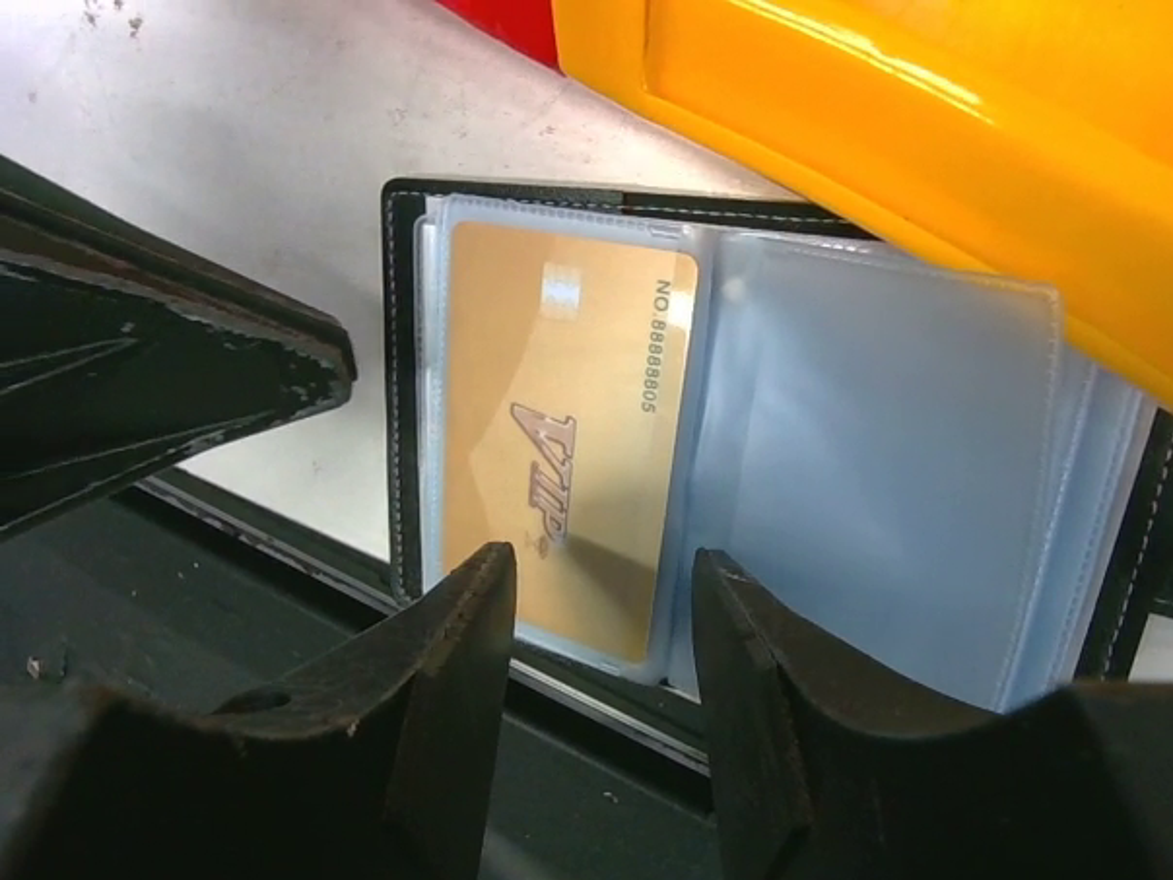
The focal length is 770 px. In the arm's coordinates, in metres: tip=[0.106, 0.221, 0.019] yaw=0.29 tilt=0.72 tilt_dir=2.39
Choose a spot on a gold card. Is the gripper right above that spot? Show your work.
Gold card: at (568, 325)
Where the gripper would land: (627, 539)
Gap right in the image ~ -0.013 m
Gap up in the image ~ 0.044 m
Image right, in the arm's axes = (cos(yaw), sin(yaw)) = (cos(0.29), sin(0.29)) = (0.958, 0.286)
Image up, in the arm's axes = (-sin(yaw), cos(yaw)) = (-0.286, 0.958)
Move = gap right * image right + gap up * image up = -0.013 * (0.958, 0.286) + 0.044 * (-0.286, 0.958) = (-0.025, 0.038) m
Goal = tip + move = (0.106, 0.221) + (-0.025, 0.038) = (0.081, 0.259) m
Length of the move = sqrt((-0.025)**2 + 0.038**2) = 0.045 m
Lined up (within 0.02 m)? 0.045 >= 0.02, so no
